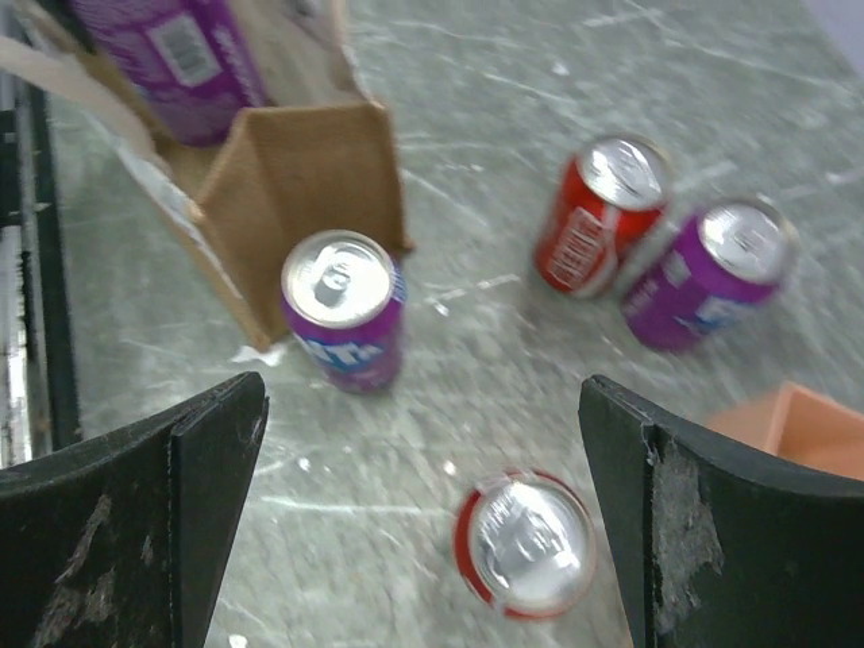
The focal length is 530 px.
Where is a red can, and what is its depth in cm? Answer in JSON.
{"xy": [525, 544], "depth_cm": 22.6}
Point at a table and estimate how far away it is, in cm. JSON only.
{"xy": [540, 81], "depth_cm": 47.1}
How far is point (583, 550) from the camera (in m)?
0.228
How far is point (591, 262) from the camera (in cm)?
33.8
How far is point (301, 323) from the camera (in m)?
0.264
